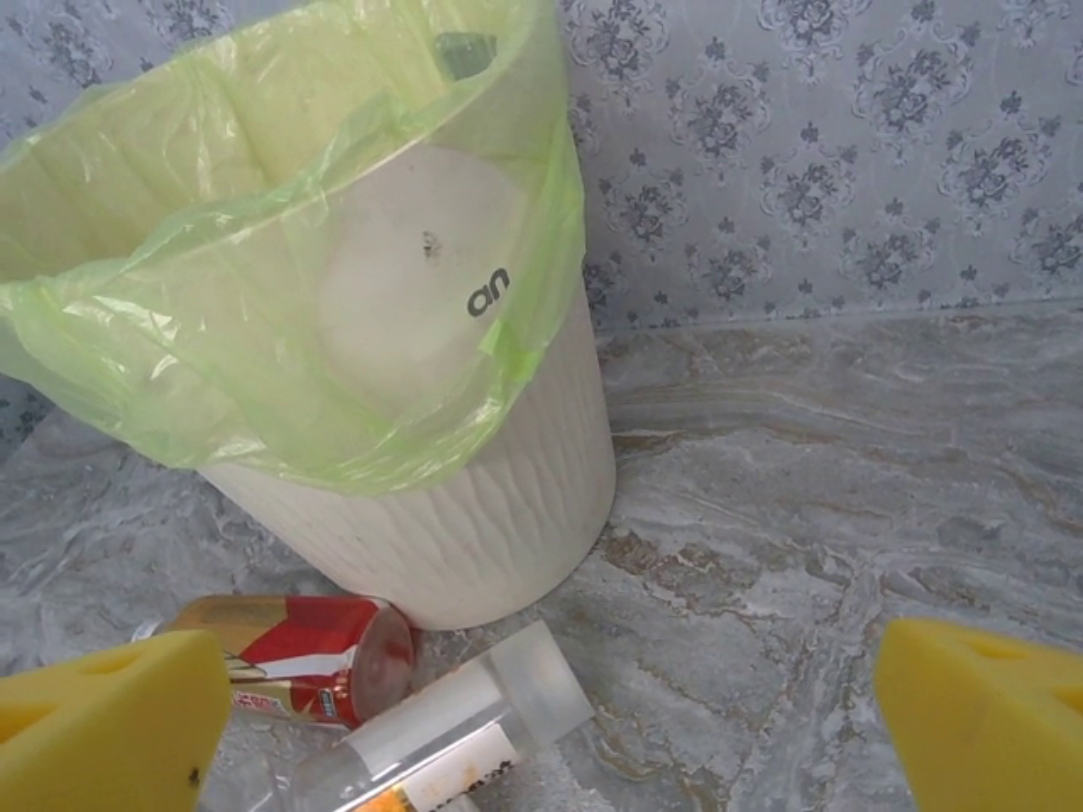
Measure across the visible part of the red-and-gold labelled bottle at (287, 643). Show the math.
Actual size ~ 6.8 cm
Edge pixels: (287, 596), (287, 718)
Apparent size = 718 - 596 = 122 px
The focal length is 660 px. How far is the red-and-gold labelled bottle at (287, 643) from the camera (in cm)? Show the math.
Depth = focal length * actual size / apparent size = 660 * 6.8 / 122 = 36.8 cm
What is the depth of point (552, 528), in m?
0.382
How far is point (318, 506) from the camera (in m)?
0.298
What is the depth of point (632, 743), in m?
0.351
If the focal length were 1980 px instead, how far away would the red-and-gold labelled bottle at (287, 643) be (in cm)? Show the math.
Depth = focal length * actual size / apparent size = 1980 * 6.8 / 122 = 110.4 cm
